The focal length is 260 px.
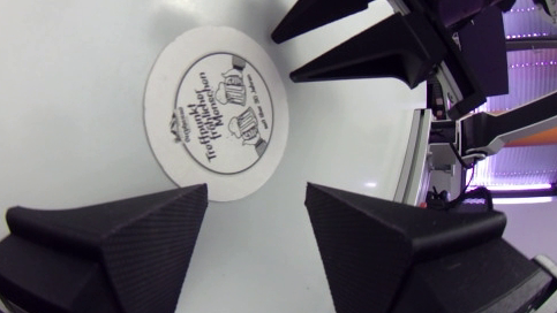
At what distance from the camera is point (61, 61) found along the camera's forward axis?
0.076m

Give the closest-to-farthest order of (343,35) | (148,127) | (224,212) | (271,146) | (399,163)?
(148,127) < (224,212) < (271,146) < (343,35) < (399,163)

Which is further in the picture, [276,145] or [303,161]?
[303,161]

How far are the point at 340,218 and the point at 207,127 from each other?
8.3cm

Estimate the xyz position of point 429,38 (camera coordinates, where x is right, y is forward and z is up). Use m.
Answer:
(0.083, 0.113, 0.059)

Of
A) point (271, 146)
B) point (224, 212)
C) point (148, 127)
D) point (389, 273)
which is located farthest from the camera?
point (271, 146)

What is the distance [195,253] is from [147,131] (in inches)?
2.80

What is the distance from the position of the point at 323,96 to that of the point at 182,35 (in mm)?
134

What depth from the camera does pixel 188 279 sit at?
0.129 metres

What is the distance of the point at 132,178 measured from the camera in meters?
0.106

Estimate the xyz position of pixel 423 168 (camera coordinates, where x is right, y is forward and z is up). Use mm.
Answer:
(248, 398, -28)

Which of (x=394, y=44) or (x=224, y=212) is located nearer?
(x=394, y=44)

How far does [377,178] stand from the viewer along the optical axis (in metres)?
0.325

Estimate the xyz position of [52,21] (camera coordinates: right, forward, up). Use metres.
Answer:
(-0.096, 0.068, 0.054)

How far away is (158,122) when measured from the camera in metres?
0.114

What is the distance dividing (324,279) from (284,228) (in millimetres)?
98

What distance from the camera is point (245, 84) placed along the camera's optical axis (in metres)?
0.152

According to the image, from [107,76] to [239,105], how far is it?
0.077 metres

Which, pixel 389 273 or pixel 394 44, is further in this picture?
pixel 394 44

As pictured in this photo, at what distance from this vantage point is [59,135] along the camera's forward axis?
79 millimetres

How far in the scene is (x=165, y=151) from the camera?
11.8cm

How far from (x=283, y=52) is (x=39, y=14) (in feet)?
0.516

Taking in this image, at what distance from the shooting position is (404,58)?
139 mm
